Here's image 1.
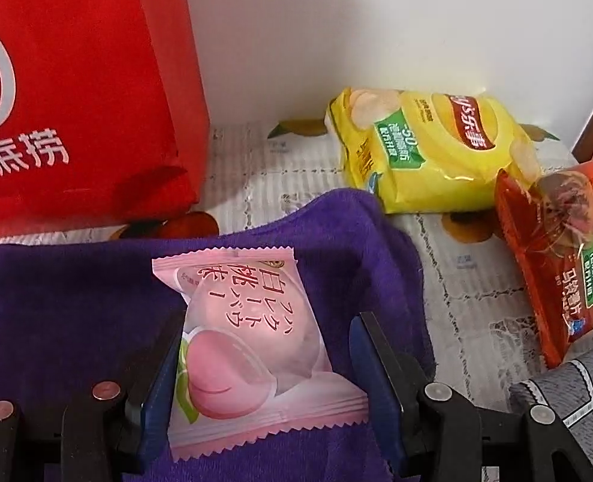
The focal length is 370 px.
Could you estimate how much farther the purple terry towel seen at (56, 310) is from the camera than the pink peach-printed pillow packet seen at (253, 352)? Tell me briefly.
Something like 9.2 centimeters.
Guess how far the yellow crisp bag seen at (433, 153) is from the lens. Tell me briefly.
Looks like 22.8 centimeters.
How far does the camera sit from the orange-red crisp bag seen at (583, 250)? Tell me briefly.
18.1 centimeters, roughly.
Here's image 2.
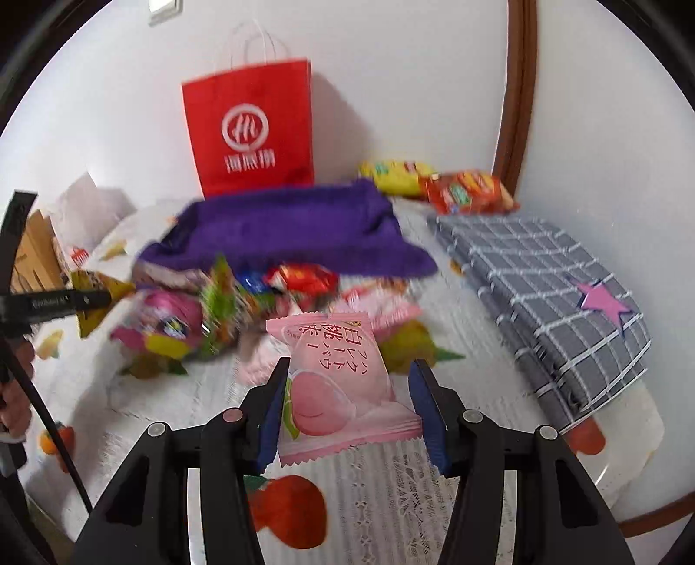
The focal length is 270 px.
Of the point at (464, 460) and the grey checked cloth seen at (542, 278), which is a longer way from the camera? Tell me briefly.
It would be the grey checked cloth seen at (542, 278).
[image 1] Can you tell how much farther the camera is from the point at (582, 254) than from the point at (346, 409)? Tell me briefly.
The point at (582, 254) is farther by 8.2 centimeters.
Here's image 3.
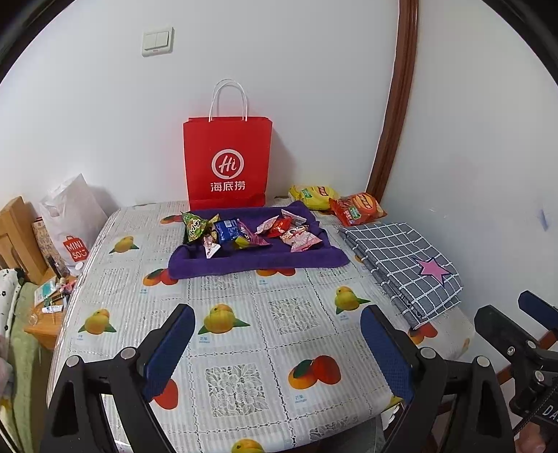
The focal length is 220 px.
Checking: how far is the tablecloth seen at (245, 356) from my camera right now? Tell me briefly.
The tablecloth seen at (245, 356) sits about 28.7 centimeters away.
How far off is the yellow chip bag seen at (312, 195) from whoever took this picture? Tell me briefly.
Roughly 69.9 centimeters.
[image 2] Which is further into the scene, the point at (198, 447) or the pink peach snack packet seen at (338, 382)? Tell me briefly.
Looks like the pink peach snack packet seen at (338, 382).
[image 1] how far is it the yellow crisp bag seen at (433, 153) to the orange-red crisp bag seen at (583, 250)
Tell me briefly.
The distance is about 12.1 centimeters.
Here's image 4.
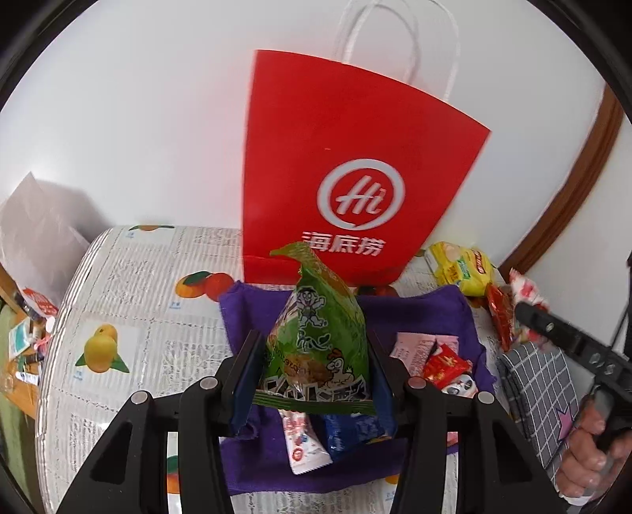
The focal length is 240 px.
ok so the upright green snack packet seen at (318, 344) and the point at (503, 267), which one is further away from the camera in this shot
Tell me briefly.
Looks like the point at (503, 267).
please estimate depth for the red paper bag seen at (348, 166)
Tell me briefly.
Approximately 19.1 centimeters.
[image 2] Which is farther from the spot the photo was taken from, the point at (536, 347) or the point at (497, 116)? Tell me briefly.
The point at (497, 116) lies farther out.
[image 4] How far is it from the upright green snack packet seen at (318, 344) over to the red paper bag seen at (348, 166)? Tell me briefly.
I get 15.8 centimeters.
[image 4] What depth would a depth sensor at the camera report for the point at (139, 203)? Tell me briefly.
About 30.7 centimeters.
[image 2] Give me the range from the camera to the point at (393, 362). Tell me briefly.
Roughly 21.2 centimeters from the viewpoint.
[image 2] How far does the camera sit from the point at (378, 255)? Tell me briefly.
Somewhere near 28.6 centimeters.
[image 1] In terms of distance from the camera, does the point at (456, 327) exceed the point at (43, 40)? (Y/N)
Y
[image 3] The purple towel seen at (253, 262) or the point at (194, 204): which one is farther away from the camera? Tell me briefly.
The point at (194, 204) is further.
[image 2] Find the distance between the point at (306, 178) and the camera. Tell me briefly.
Roughly 46.0 centimeters from the viewpoint.
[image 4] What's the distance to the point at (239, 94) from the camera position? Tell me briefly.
It's roughly 21.7 centimeters from the lens.
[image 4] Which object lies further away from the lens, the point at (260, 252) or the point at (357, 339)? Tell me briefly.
The more distant is the point at (260, 252).
